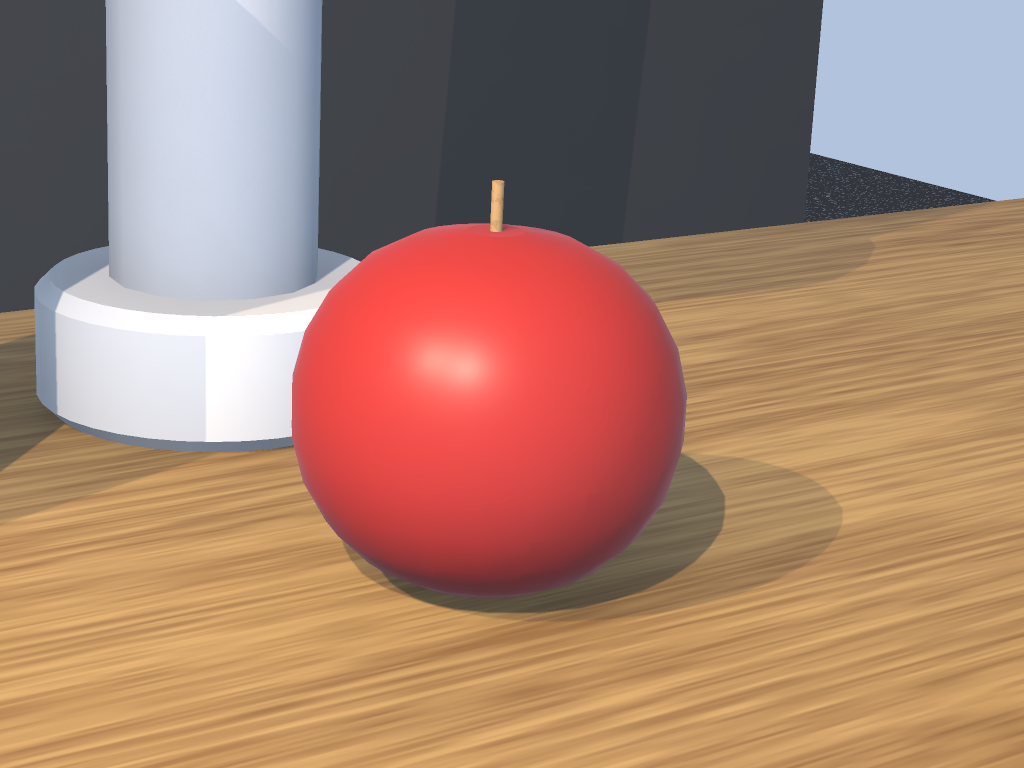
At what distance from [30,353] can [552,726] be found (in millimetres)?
267

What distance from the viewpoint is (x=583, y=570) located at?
0.411 m

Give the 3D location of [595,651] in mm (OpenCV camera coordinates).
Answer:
(16, 53, 403)

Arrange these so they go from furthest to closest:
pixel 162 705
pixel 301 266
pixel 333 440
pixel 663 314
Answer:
pixel 663 314
pixel 301 266
pixel 333 440
pixel 162 705

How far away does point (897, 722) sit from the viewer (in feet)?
1.241

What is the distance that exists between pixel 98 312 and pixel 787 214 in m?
0.580

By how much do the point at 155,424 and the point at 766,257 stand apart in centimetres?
30.5

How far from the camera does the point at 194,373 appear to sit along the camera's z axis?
1.632 ft

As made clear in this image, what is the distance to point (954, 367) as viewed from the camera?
0.612 m

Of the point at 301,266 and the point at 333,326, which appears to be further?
the point at 301,266

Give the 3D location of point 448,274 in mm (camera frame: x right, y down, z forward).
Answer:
(-12, -21, 397)

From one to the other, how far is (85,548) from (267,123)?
0.122 m

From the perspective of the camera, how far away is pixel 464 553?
1.301 ft

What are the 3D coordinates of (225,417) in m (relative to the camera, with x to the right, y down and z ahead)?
(-0.070, 0.008, 0.502)

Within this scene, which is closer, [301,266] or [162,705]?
[162,705]

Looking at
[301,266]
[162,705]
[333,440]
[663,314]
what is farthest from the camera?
[663,314]

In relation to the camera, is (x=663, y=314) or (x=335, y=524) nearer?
(x=335, y=524)

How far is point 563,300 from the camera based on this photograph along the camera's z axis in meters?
0.395

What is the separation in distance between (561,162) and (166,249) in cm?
44.6

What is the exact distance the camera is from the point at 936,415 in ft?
1.852

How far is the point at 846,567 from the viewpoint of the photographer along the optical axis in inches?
17.80

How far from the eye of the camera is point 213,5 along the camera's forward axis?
1.611 feet

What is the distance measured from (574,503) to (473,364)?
1.33 inches
